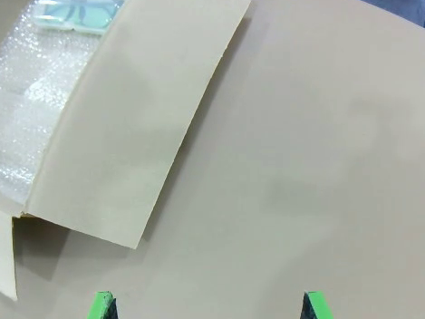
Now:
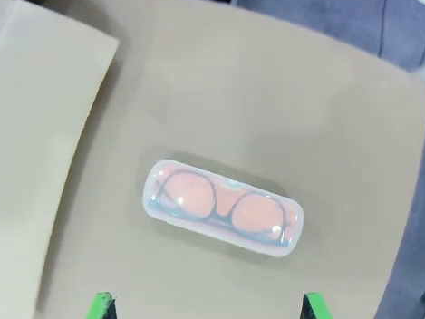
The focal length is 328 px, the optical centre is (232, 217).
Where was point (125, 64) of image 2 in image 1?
[252, 23]
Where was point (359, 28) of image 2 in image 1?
hidden
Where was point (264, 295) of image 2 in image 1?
[376, 221]
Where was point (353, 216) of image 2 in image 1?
out of view
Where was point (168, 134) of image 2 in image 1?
[293, 76]
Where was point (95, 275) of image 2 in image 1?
[218, 196]
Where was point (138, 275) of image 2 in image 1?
[263, 195]
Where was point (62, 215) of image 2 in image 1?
[189, 137]
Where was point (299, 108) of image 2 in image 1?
[393, 67]
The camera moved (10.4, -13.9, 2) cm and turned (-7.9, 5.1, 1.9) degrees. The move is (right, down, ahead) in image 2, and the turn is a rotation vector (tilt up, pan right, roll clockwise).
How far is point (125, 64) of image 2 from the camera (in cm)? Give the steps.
In image 1: (252, 23)
Lens distortion: too large to triangulate
Depth by eye ≈ 32.0 cm
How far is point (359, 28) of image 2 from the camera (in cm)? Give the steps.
In image 1: hidden, so can't triangulate
Depth by eye ≈ 116.6 cm
